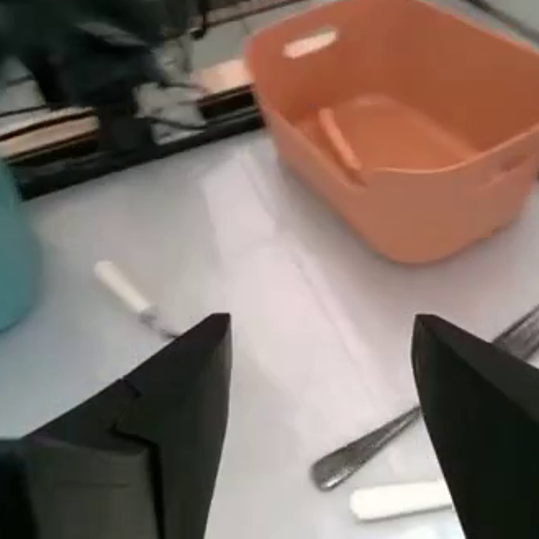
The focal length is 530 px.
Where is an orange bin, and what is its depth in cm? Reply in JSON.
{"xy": [416, 105], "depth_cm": 58.1}
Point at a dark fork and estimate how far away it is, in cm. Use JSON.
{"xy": [521, 339], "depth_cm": 37.5}
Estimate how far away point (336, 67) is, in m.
0.573
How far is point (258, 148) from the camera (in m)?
0.592
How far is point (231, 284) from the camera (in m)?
0.462
